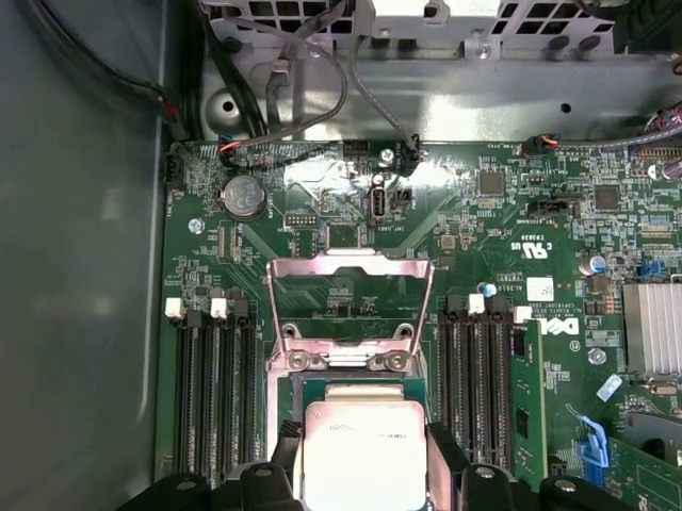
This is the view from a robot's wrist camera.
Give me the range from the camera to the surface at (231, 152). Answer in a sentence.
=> The camera is 20.0 centimetres from the surface at (231, 152).
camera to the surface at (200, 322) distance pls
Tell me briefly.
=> About 18.4 centimetres.
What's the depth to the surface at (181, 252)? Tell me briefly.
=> Around 20.7 centimetres.
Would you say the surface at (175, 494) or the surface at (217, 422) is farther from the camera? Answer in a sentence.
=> My answer is the surface at (217, 422).
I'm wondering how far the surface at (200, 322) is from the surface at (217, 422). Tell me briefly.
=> Close to 5.0 centimetres.
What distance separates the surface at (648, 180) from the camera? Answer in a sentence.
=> Its depth is about 21.0 centimetres.
